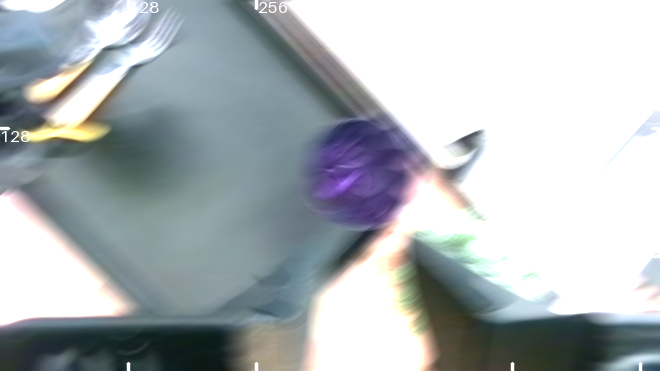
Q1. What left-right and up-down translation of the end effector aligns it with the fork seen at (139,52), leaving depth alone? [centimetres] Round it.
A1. left: 25; up: 7

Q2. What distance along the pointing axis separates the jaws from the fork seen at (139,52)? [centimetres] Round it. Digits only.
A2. 34

